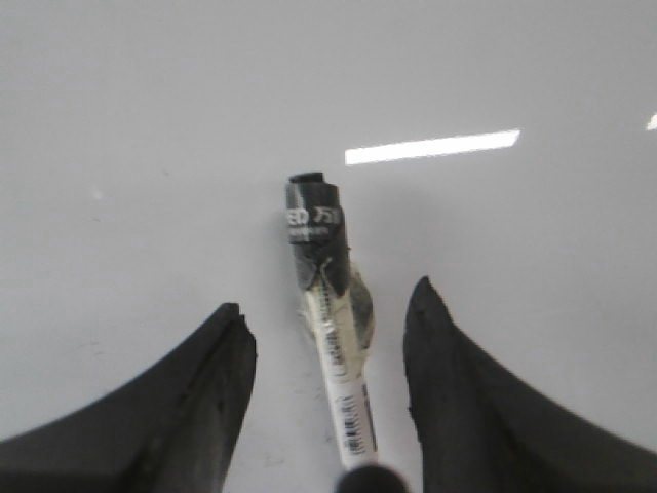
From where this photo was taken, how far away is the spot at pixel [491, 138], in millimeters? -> About 208 millimeters from the camera.
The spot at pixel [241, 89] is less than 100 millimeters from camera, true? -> No
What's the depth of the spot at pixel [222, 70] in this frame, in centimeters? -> Depth: 19.8 centimeters.
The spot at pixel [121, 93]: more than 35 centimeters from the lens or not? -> No
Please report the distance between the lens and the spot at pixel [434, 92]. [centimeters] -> Somewhere near 20.5 centimeters.
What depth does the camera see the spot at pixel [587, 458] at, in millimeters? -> I'd say 63 millimeters.
